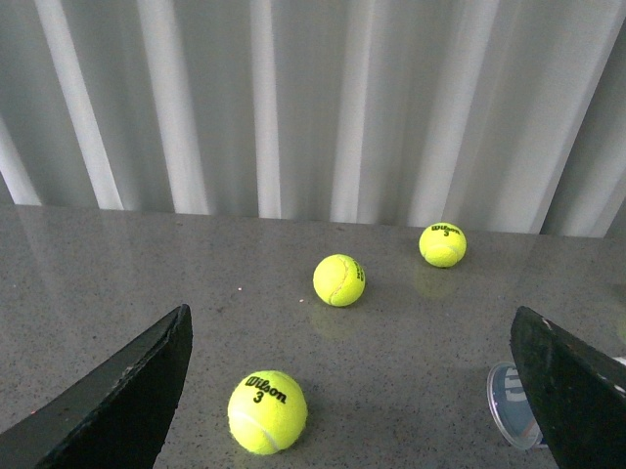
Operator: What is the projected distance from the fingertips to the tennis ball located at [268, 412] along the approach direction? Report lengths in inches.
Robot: 4.9
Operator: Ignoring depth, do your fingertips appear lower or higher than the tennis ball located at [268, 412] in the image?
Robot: higher
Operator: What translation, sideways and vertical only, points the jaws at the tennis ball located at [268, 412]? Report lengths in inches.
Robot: 1.7 to the left and 8.2 down
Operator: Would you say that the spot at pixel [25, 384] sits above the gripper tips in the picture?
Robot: no
